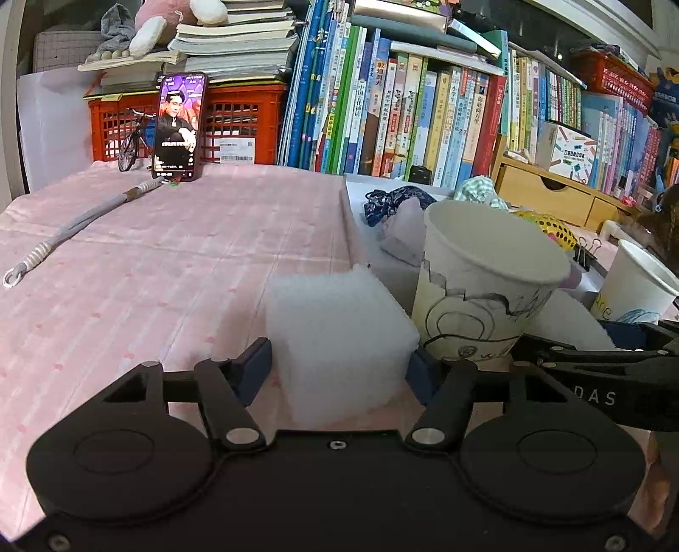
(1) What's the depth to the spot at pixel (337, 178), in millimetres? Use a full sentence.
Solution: The picture puts the spot at pixel (337, 178) at a depth of 468 millimeters.
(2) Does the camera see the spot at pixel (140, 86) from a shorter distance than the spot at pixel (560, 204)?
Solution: yep
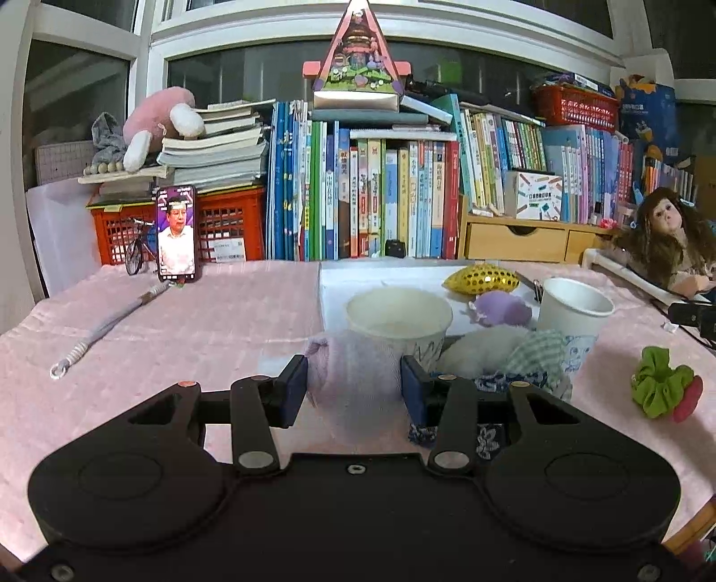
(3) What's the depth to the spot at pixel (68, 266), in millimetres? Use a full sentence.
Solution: The picture puts the spot at pixel (68, 266) at a depth of 457 millimeters.
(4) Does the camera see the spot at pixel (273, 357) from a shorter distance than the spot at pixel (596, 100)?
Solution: yep
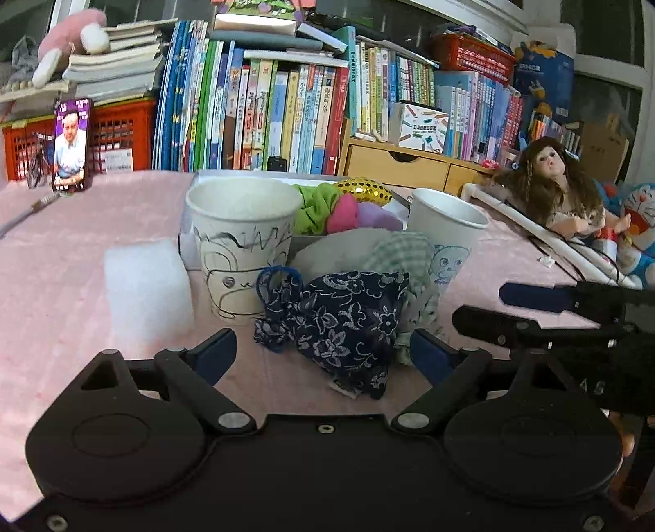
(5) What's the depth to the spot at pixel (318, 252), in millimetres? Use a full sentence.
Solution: The picture puts the spot at pixel (318, 252) at a depth of 225 millimeters.
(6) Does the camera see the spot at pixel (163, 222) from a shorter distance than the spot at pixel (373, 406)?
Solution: nope
